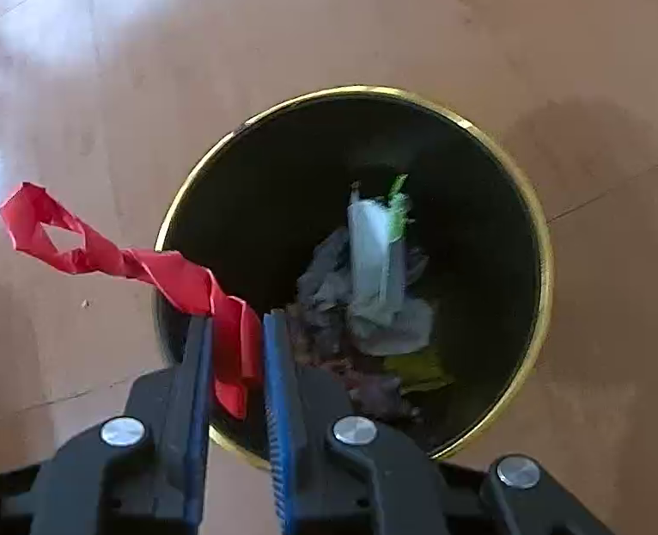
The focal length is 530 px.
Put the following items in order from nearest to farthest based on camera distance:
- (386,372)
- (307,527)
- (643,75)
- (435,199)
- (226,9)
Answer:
(307,527) → (435,199) → (386,372) → (643,75) → (226,9)

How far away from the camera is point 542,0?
23.74 inches

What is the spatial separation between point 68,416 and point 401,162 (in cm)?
49.2

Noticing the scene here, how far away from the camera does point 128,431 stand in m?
0.08

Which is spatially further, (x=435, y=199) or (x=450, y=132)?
(x=435, y=199)

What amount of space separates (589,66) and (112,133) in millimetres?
649

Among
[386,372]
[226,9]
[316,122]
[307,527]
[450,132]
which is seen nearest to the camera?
[307,527]

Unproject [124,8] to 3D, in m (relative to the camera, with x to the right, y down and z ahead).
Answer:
(-0.330, -0.426, 0.747)

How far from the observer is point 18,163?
27.54 inches

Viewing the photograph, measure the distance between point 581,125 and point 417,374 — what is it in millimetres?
341

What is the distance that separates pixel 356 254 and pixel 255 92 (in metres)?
0.31

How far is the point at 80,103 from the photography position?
70.6cm

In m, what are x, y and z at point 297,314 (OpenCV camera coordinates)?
(-0.029, 0.044, 0.498)

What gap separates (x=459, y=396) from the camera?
0.48m

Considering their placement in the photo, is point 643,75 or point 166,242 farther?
point 643,75

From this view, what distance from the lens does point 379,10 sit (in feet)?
2.12

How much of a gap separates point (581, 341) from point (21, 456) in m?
0.67

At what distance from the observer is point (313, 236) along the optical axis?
48.6 cm

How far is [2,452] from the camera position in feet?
1.89

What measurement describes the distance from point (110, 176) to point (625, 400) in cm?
68.2

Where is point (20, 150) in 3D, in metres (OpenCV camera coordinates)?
(-0.480, -0.177, 0.709)

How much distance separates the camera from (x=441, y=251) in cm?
50.7

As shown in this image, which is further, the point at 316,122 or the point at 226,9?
the point at 226,9
